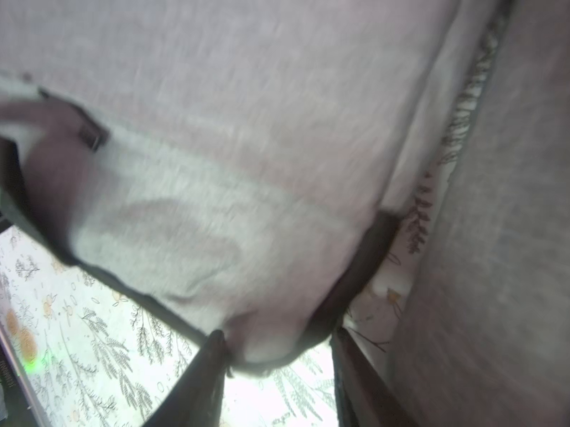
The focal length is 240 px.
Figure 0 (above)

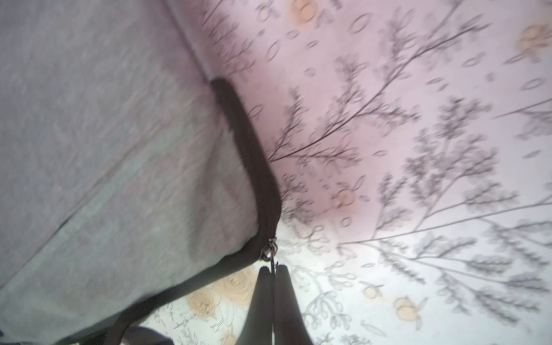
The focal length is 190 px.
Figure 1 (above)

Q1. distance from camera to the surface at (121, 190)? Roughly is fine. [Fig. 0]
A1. It's roughly 4 in from the lens.

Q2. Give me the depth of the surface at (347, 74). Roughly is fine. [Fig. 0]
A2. It's about 3 in away.

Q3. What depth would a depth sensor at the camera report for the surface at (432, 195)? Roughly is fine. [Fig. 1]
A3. It's about 4 in away.

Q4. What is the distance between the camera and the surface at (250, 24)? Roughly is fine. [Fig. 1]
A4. It's roughly 4 in from the lens.

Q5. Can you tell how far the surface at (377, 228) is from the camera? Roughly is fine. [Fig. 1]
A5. 4 in.

